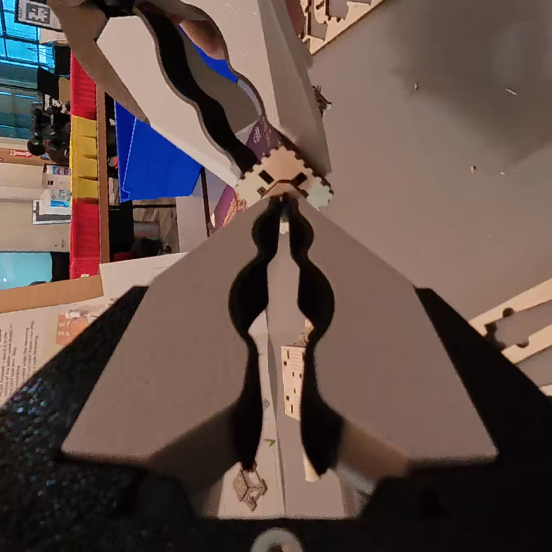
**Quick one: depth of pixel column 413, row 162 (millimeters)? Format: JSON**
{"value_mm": 246}

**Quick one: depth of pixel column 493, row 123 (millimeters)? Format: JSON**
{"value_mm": 198}

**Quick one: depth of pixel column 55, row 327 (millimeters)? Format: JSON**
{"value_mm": 486}

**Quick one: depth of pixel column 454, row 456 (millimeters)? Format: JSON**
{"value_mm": 66}

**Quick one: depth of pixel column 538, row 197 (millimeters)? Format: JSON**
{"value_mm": 181}

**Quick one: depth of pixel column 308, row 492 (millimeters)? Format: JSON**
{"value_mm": 363}

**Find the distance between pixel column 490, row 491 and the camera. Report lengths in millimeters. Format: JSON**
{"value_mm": 62}

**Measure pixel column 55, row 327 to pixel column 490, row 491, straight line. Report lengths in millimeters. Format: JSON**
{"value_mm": 502}

